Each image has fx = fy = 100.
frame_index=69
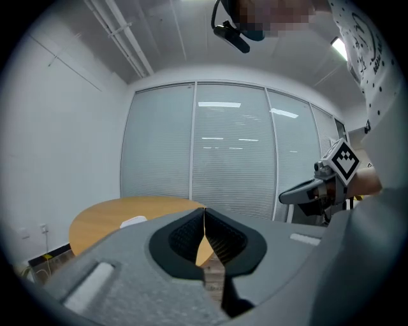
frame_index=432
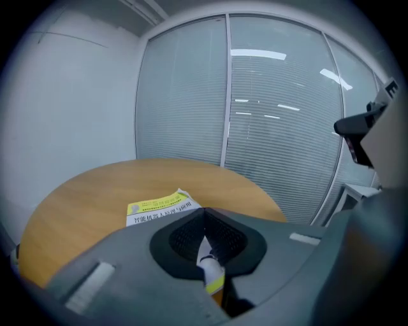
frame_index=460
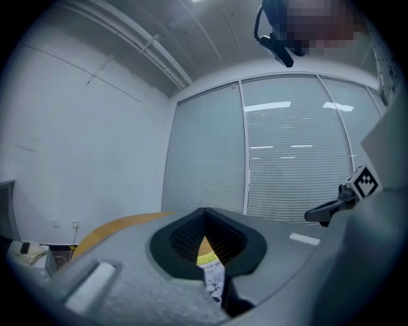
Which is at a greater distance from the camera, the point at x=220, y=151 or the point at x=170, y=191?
The point at x=170, y=191.
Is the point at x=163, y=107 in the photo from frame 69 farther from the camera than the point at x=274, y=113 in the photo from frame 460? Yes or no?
Yes.
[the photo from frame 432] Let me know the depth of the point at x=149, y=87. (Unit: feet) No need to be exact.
Approximately 3 ft.
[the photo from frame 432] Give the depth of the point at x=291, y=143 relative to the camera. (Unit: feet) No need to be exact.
Approximately 2 ft.
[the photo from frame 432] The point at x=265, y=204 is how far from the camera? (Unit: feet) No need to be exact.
Approximately 1 ft.
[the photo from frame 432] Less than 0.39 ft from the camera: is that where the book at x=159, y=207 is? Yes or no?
No.
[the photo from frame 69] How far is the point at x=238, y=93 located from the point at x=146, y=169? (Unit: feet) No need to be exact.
Approximately 6 ft.
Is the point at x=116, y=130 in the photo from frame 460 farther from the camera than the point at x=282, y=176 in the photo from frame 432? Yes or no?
Yes.
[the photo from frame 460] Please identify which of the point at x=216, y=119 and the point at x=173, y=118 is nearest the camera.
The point at x=216, y=119.
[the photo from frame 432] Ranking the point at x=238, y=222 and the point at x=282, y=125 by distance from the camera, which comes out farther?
The point at x=282, y=125.
